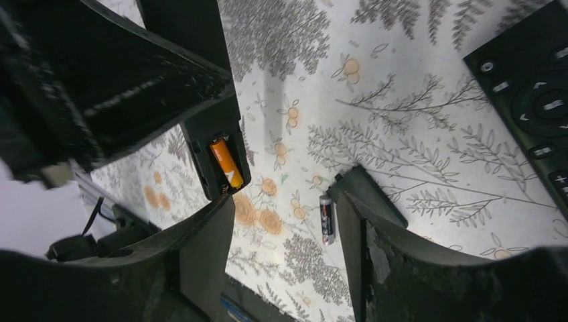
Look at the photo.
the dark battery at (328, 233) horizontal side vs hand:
Right
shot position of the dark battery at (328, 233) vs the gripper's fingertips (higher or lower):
Lower
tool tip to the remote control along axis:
1.5 in
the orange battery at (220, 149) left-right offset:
Left 1.7 in
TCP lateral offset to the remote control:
Right 4.2 in
